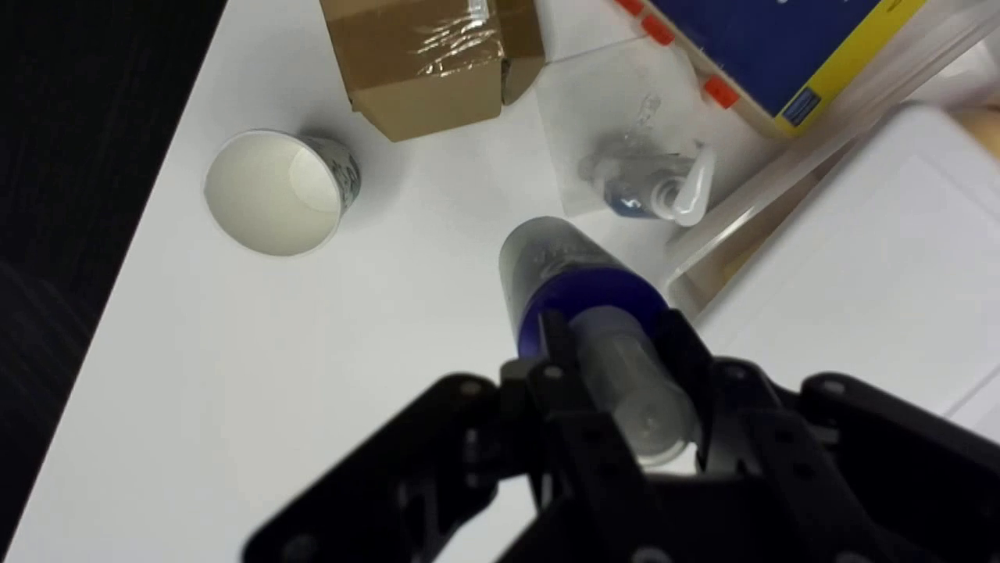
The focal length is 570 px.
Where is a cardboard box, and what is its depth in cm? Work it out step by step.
Pixel: (439, 57)
Endpoints: (341, 70), (539, 70)
Apparent size = 539 − 341 = 198 px
Physical size ≈ 14.3 cm
Distance = focal length × physical size / apparent size = 570 × 14.3 / 198 = 41.2 cm
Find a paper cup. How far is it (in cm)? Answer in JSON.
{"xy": [283, 178], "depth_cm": 46.3}
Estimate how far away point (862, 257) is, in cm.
36.9
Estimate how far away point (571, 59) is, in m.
0.453
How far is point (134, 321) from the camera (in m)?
0.534
